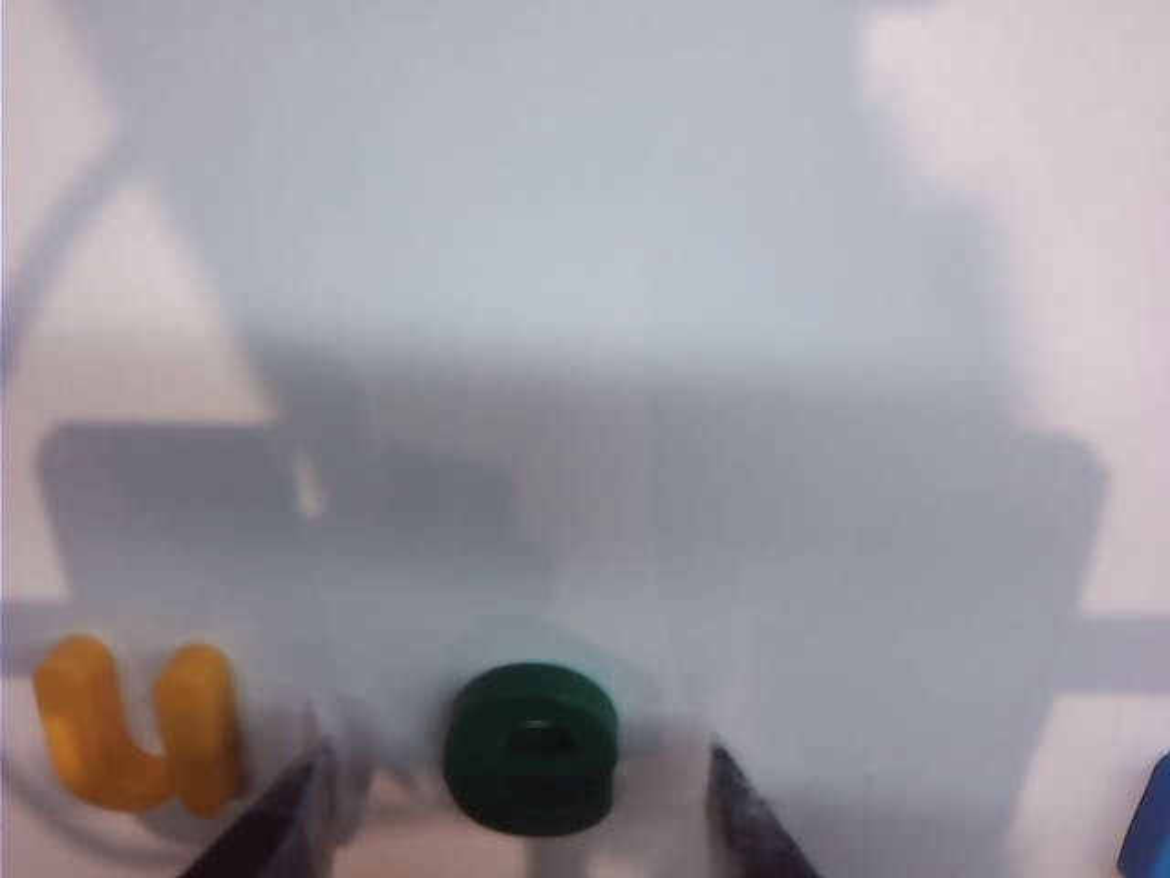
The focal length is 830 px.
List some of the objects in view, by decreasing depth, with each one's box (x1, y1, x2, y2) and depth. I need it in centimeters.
1. orange U-shaped object: [33, 635, 241, 816], 10.5 cm
2. dark green cylinder: [444, 664, 618, 836], 10.4 cm

